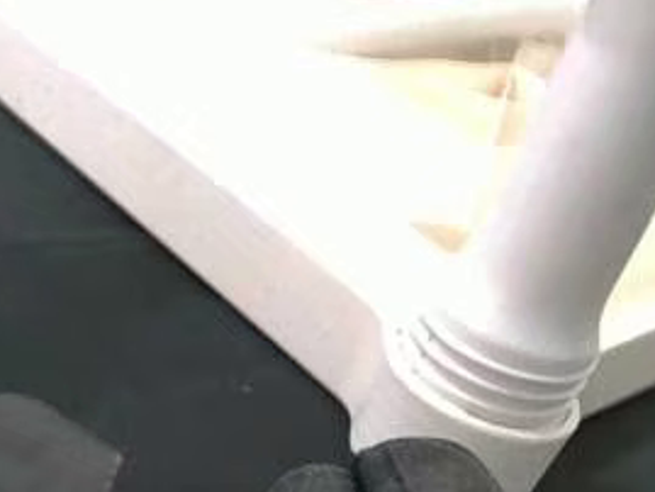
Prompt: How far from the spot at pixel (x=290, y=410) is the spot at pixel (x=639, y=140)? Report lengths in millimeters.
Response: 120mm.

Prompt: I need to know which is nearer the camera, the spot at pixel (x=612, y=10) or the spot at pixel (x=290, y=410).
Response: The spot at pixel (x=612, y=10).

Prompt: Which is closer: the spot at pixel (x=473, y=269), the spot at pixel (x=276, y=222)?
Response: The spot at pixel (x=473, y=269).

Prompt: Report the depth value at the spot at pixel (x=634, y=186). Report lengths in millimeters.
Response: 216mm.

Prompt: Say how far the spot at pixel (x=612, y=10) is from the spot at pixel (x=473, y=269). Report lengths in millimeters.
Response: 64mm.

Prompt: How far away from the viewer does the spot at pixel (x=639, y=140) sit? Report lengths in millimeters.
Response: 211mm.

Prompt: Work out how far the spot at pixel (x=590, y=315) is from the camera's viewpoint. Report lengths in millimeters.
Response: 235mm.

